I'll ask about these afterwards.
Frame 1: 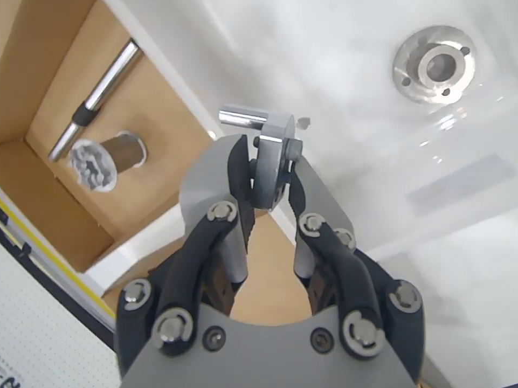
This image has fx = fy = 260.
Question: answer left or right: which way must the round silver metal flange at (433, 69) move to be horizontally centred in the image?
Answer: Left

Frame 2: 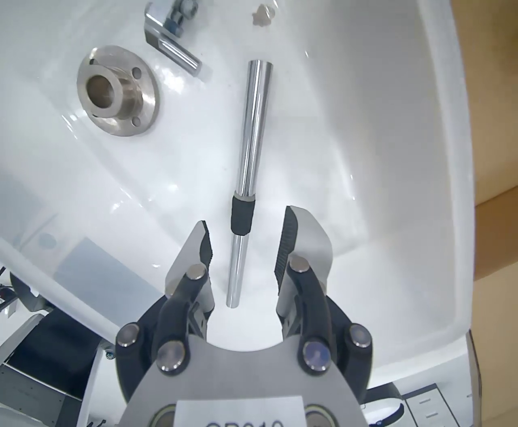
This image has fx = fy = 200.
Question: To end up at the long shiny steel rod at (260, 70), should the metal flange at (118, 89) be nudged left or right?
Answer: Right

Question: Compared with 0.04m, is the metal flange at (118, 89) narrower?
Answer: Nope

